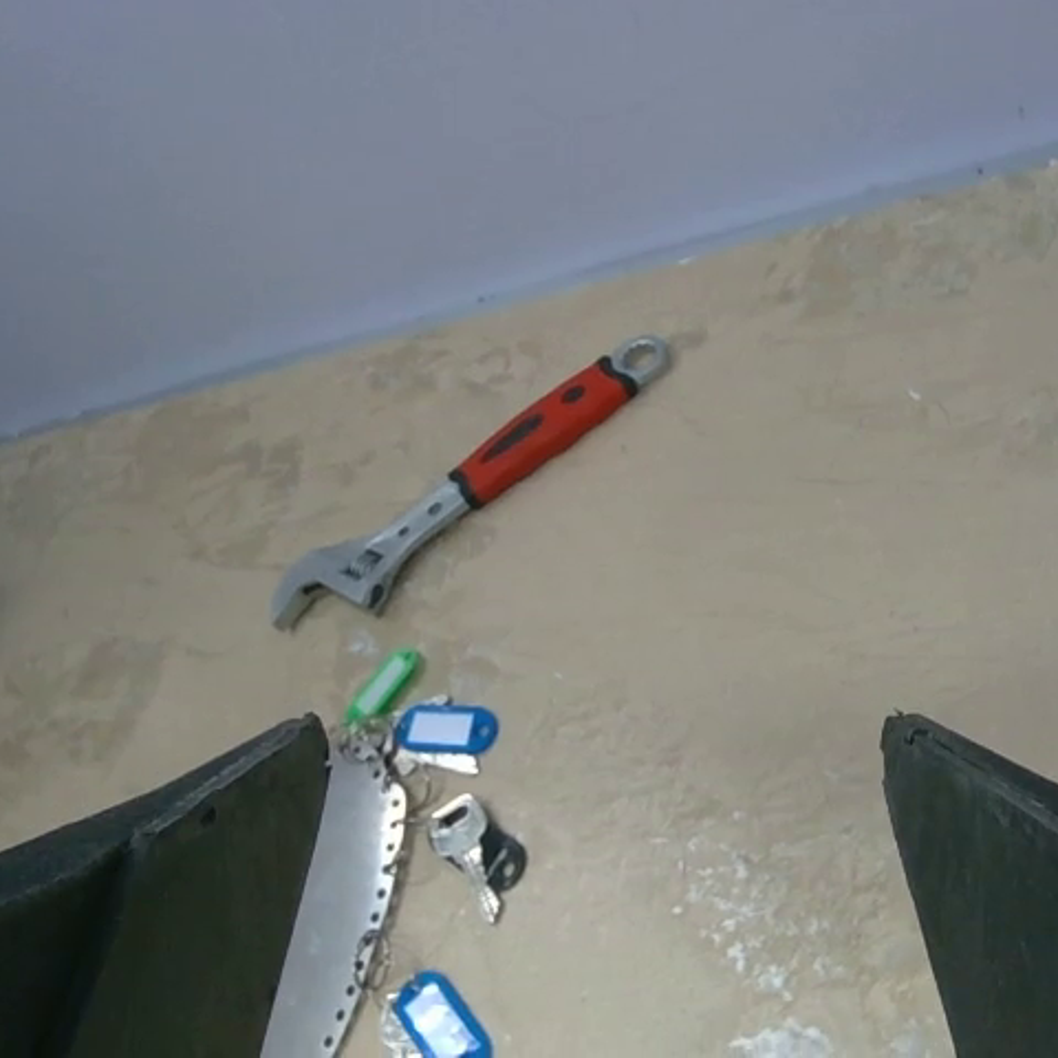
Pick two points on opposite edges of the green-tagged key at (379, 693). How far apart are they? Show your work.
Real size ≈ 4.8 cm
Opposite edges: (350, 727), (416, 650)
Apparent size = √((416 - 350)² + (727 - 650)²) = 101 px
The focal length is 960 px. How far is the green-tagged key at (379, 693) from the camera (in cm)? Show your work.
Distance from the camera = focal length · real size / apparent size = 960 · 4.8 / 101 = 45.6 cm
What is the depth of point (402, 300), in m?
0.66
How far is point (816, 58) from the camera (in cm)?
49.9
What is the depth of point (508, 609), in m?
0.47
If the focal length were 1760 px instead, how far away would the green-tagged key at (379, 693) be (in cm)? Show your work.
Distance from the camera = focal length · real size / apparent size = 1760 · 4.8 / 101 = 83.6 cm
